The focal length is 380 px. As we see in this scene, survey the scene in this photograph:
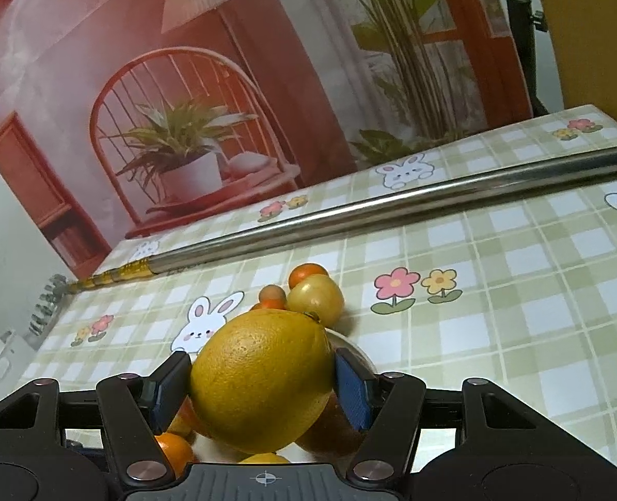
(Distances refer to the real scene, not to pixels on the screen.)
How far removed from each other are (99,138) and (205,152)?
0.25 metres

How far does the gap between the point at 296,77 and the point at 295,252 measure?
391mm

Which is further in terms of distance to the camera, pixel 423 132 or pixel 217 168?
pixel 217 168

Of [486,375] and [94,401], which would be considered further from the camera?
[486,375]

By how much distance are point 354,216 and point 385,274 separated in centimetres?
8.8

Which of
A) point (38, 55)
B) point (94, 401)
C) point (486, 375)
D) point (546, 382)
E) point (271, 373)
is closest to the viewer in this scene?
point (94, 401)

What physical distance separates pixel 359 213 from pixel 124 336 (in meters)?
0.32

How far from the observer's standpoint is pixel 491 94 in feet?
2.07

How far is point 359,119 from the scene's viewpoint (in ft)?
2.32

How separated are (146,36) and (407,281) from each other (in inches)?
25.76

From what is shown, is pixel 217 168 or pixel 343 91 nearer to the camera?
pixel 343 91

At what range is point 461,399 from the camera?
88 millimetres

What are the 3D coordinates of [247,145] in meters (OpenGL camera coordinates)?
(-0.120, 0.212, -0.755)

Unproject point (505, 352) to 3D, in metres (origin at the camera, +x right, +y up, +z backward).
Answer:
(0.137, -0.067, -0.235)

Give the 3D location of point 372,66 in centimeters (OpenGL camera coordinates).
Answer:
(12.2, 33.3, -64.3)

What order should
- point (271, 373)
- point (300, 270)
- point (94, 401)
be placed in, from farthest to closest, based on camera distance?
1. point (300, 270)
2. point (271, 373)
3. point (94, 401)

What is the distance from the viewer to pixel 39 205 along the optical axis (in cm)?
84.9

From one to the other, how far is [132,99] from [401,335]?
69.9 centimetres

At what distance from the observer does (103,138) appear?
74.8 cm

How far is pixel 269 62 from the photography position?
2.137 feet

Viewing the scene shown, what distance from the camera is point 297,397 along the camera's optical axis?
0.12 metres

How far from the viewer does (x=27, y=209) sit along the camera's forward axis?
0.85 metres

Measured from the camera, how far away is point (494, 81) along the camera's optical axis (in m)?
0.62
